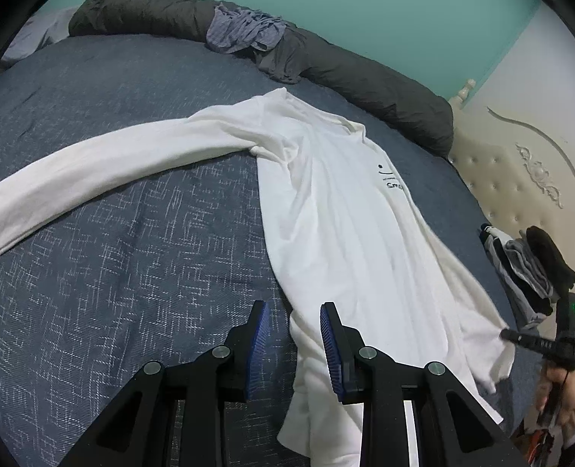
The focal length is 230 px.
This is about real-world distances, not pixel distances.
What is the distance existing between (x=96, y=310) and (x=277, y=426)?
0.490 feet

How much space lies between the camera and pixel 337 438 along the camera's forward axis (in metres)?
0.112

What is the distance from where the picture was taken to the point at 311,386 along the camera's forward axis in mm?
140

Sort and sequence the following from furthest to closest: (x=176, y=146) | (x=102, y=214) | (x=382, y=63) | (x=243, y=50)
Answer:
(x=382, y=63) → (x=243, y=50) → (x=176, y=146) → (x=102, y=214)

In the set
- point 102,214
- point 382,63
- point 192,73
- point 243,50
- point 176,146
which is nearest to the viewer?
point 102,214

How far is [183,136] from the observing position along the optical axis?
8.32 inches

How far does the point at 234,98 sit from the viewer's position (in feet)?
1.292

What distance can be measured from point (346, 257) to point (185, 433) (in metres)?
0.234

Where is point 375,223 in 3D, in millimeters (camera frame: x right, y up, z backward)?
(130, 16, -330)

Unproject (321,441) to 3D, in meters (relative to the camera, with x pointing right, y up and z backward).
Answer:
(0.023, -0.143, -0.112)

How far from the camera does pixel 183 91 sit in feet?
1.104

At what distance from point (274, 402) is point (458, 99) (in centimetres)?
160.4

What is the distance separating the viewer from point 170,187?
20.2cm

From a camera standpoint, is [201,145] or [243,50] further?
[243,50]

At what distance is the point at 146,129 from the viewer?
19.3 centimetres

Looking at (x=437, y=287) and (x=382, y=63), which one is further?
(x=382, y=63)

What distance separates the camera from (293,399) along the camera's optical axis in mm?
139

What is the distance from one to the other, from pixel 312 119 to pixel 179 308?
0.469m

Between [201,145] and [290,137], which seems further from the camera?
[290,137]

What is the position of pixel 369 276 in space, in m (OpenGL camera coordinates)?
(0.093, -0.049, -0.253)

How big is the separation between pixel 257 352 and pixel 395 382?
54mm

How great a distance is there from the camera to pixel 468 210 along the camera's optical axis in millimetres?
738

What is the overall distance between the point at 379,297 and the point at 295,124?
0.293 metres
